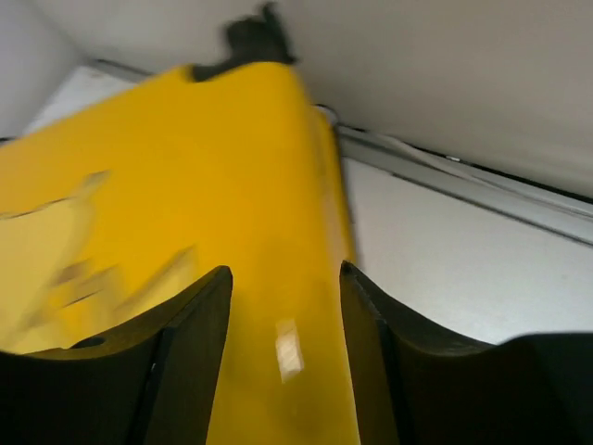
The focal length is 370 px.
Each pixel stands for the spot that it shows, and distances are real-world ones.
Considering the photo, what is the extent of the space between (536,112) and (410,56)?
0.111m

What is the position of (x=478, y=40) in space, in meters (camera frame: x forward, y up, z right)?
(0.260, 0.132, 0.129)

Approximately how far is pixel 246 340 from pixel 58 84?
71.6cm

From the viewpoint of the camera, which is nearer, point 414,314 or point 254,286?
point 414,314

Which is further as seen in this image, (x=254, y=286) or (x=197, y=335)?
(x=254, y=286)

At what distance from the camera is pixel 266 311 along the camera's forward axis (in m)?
0.165

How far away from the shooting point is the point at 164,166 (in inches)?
8.70

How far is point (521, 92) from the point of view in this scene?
0.283 metres

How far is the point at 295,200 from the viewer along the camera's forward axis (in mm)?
187

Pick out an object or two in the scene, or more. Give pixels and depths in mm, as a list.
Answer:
- yellow lid (166, 168): 220 mm

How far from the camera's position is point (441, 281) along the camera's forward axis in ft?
1.203

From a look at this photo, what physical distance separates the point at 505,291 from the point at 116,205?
344 mm

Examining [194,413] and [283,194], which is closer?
[194,413]

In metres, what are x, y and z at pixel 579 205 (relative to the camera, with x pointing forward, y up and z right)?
(0.362, 0.020, 0.281)

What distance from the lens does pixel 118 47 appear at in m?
0.562

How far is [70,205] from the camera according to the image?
0.231 meters

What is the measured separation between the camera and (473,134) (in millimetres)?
357

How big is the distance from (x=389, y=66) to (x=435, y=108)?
63 mm
